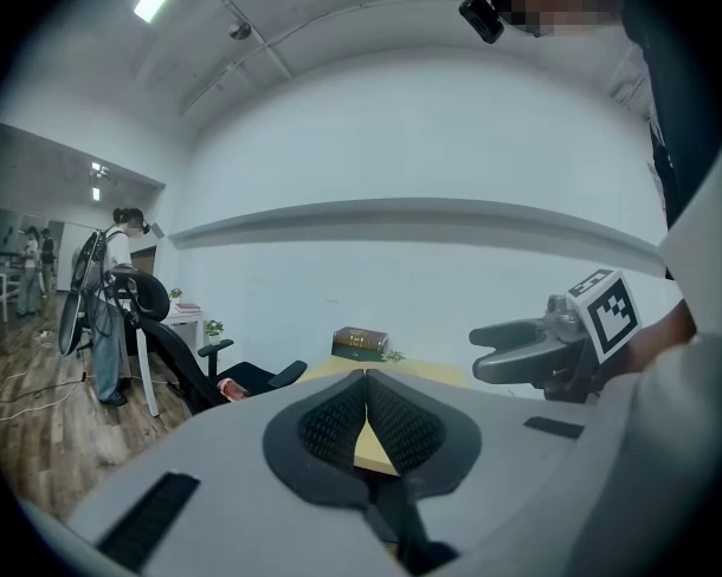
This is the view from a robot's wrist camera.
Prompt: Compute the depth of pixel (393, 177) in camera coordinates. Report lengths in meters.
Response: It's 0.74 m away.

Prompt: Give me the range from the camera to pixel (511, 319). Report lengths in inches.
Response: Roughly 28 in.

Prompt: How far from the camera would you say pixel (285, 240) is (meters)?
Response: About 1.07 m from the camera.

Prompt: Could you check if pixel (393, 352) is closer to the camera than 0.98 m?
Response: yep

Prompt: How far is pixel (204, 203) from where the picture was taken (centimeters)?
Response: Close to 119 cm.

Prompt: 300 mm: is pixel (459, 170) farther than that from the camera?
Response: yep

